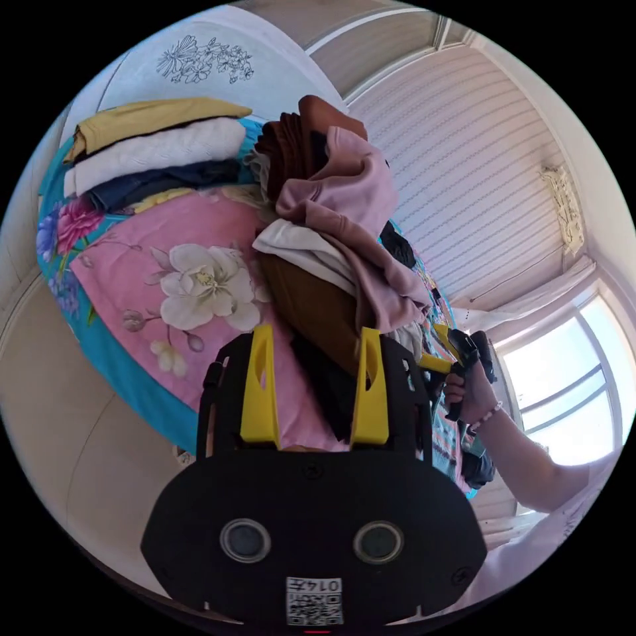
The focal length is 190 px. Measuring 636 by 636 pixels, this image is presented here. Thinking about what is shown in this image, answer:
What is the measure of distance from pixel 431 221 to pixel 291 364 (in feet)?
6.339

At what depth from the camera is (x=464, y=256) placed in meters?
1.532

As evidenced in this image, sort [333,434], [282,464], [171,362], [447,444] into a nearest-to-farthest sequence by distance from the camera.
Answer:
[282,464] → [171,362] → [333,434] → [447,444]

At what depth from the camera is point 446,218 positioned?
1.369m

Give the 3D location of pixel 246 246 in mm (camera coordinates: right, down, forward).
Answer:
(-121, -129, 273)

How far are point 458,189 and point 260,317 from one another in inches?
79.87

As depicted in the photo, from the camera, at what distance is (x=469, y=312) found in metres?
1.683

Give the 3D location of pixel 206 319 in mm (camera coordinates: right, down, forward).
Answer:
(-136, -7, 197)

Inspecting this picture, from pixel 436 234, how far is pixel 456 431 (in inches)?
68.55

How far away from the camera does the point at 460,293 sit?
1794 millimetres

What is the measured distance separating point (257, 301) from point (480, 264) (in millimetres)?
2276

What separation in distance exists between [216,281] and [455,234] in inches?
81.84

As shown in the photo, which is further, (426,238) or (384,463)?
(426,238)

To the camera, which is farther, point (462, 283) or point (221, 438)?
point (462, 283)

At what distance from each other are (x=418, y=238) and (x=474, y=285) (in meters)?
0.878

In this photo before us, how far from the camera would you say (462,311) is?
1.717m

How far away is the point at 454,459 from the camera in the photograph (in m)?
0.451

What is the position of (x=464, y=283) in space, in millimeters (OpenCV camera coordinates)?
(1618, -473, 1699)

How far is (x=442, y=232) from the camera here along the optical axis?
146.7 centimetres

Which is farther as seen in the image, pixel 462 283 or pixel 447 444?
pixel 462 283

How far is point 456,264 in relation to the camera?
5.310 feet

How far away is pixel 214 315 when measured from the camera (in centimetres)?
20.5

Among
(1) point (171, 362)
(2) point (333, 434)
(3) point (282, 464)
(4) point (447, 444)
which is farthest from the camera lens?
(4) point (447, 444)
